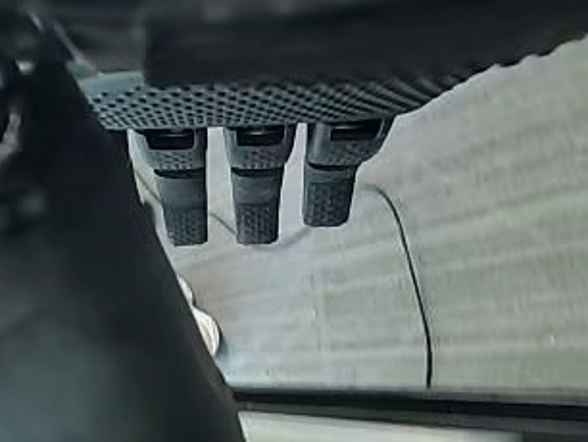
please estimate depth for pixel (562,75)
Measure in cm. Use a full sentence.
Pixel (562,75) lies at roughly 74.5cm from the camera.

How far away from the viewer does pixel (181,191) sit? Measure in cm. Use a full sentence.
The camera is separated from pixel (181,191) by 14.9cm.

Say the depth of pixel (533,98). Measure in cm. Use a full sentence.
The camera is separated from pixel (533,98) by 76.6cm.

How far into the scene is pixel (287,100), counting from the camera? Measure in cm. Use a full sentence.
The range from the camera to pixel (287,100) is 8.3cm.

